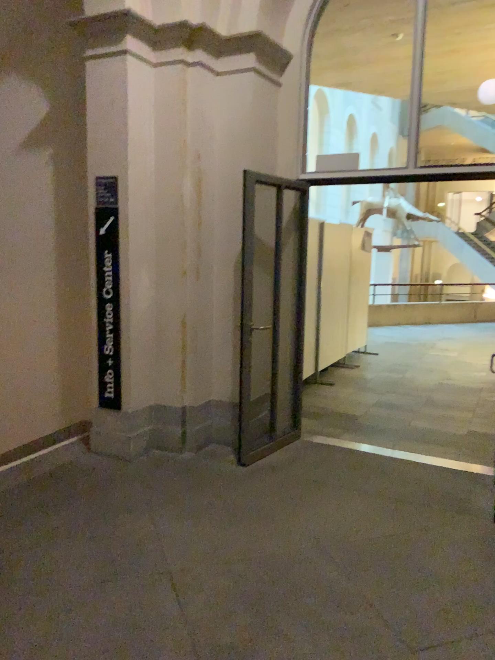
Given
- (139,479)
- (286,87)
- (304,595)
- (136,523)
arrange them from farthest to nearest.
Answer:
(286,87), (139,479), (136,523), (304,595)

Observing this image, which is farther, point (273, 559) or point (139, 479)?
point (139, 479)

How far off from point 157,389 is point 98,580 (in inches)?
70.3

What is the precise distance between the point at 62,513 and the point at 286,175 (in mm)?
2971

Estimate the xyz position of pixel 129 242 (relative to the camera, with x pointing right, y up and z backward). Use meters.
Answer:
(-0.89, 0.64, -4.09)

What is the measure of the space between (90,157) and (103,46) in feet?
2.46

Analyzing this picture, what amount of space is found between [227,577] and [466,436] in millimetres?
2886

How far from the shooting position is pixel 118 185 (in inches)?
156

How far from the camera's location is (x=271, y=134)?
171 inches

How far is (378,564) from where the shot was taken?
281 centimetres

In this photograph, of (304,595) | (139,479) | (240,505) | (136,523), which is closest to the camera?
(304,595)

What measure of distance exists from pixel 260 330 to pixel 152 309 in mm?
941

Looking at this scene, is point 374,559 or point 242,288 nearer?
point 374,559

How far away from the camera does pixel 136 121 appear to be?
3.94 m

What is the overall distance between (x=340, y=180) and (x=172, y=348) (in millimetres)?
1877

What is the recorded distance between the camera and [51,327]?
15.0ft

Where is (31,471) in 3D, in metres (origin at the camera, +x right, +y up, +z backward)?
(-1.51, -1.00, -3.81)

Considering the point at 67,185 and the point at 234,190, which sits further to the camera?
the point at 67,185

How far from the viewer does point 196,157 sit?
4.08 metres

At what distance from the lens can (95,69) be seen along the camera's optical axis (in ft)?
12.5

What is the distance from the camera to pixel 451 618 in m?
2.42

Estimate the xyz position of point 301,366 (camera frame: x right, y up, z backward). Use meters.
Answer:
(0.47, -0.34, -4.86)

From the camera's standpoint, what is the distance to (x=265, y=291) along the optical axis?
4.55 metres
